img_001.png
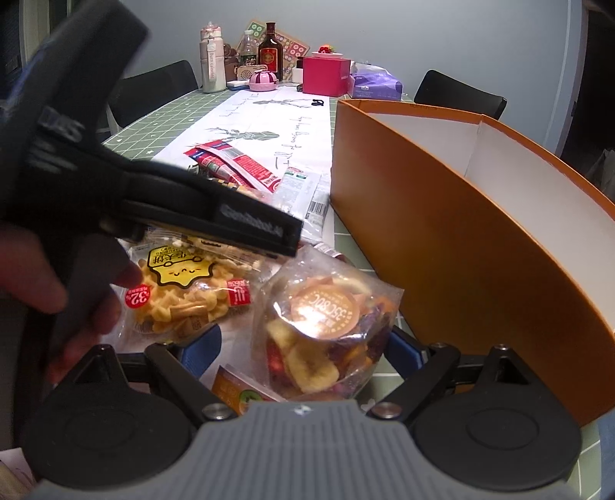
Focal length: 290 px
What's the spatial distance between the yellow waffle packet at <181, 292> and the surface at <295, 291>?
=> about 9.3 centimeters
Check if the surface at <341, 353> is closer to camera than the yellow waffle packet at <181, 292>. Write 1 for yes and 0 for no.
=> 1
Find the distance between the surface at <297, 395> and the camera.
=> about 11.4 centimeters
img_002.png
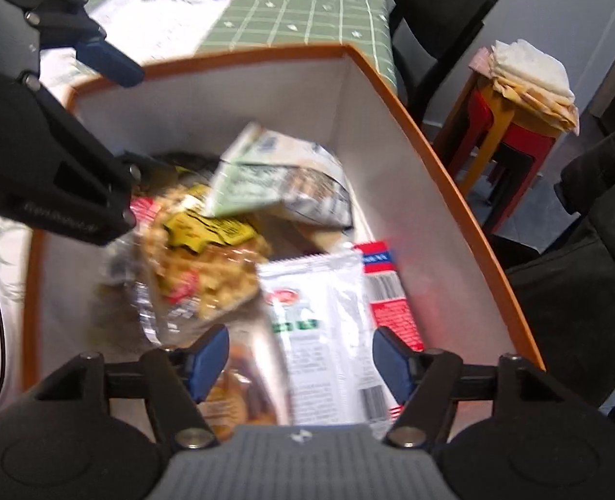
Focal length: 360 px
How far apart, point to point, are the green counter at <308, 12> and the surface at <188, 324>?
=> about 53.5 centimeters
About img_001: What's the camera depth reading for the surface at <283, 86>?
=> about 85.4 centimeters
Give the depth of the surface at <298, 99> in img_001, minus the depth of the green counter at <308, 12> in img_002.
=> 18.4 centimeters
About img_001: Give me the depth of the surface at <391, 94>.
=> about 70.4 centimeters
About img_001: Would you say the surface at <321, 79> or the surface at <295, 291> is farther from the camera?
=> the surface at <321, 79>
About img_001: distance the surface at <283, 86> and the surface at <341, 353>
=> about 97.8 centimeters
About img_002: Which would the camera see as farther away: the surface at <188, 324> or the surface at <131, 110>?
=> the surface at <131, 110>
